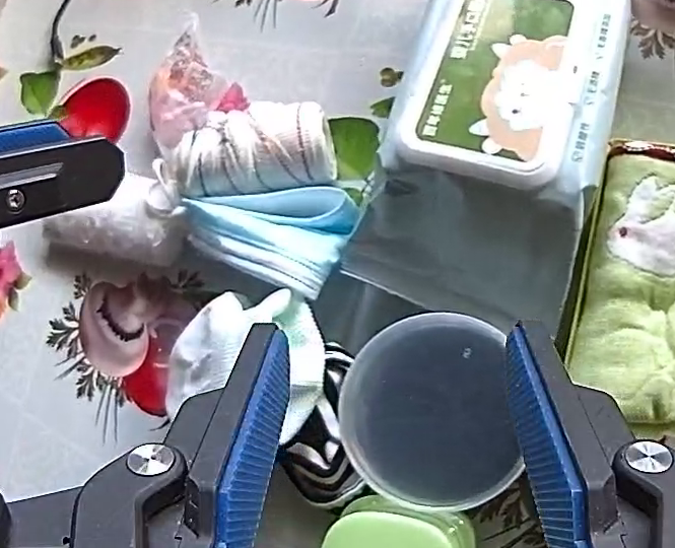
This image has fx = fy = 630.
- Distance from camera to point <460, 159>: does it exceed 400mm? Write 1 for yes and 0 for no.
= 0
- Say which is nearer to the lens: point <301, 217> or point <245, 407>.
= point <245, 407>
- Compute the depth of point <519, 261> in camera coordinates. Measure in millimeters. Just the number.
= 231
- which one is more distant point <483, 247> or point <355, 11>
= point <355, 11>
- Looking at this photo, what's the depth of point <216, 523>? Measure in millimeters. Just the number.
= 79
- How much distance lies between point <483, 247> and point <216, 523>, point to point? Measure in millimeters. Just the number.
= 178
